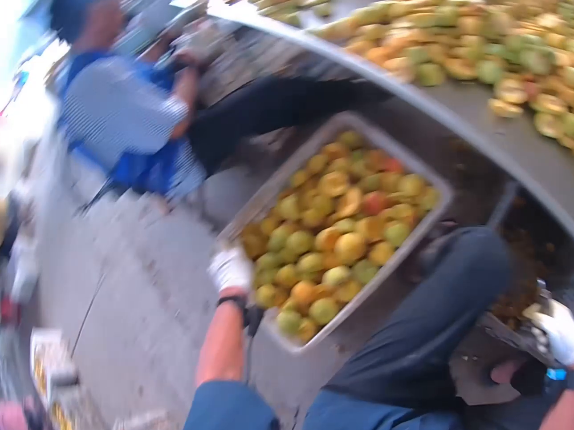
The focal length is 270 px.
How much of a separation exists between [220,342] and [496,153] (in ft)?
1.852

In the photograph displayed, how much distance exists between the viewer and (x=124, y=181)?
71.3 centimetres

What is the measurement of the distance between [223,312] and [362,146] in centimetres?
48.3

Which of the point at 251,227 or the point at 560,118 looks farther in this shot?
the point at 251,227

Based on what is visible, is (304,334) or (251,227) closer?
(304,334)

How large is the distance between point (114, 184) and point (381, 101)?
3.095 feet

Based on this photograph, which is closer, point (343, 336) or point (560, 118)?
point (560, 118)

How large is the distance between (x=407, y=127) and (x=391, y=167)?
361 millimetres

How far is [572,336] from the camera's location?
212 millimetres

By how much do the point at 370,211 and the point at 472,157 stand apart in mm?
456

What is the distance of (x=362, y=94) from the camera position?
0.922 metres

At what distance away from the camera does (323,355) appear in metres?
0.776

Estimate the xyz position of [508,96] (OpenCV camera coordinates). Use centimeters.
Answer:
(43.1, -25.5, 37.9)

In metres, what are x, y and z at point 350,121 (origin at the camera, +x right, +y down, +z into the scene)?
(0.154, -0.241, 0.657)

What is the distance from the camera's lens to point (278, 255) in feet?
2.132

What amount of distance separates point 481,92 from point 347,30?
341mm

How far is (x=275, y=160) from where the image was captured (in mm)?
977

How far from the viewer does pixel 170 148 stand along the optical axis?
677 millimetres

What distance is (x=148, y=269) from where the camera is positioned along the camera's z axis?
1048mm

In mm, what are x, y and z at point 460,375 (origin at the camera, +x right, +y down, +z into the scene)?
(513, 504, 611)

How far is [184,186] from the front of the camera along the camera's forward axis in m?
0.740
